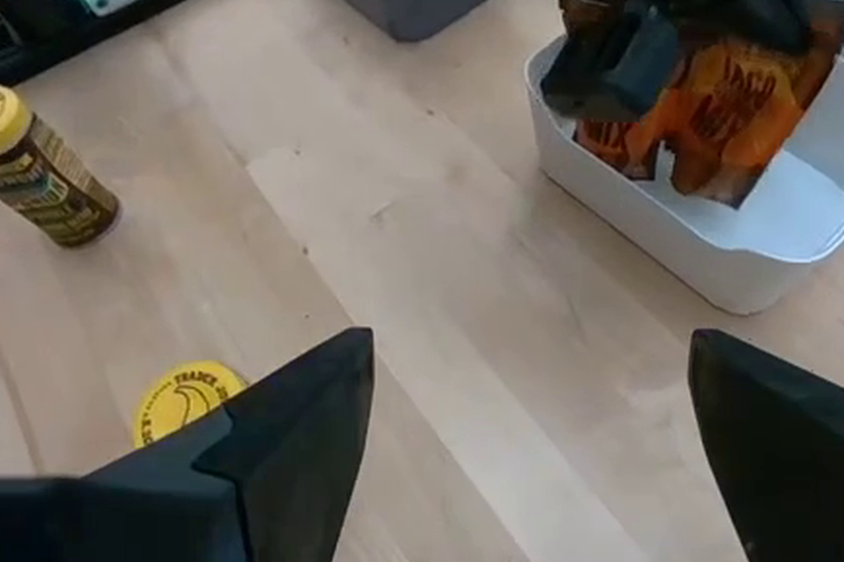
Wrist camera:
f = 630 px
1. fingertips to the orange-brown foil packet @ (730, 109), forward component along the approach axis only?
0.240 metres along the approach axis.
2. Is the orange-brown foil packet @ (730, 109) located on the left relative to the gripper in this image? Yes or no?
No
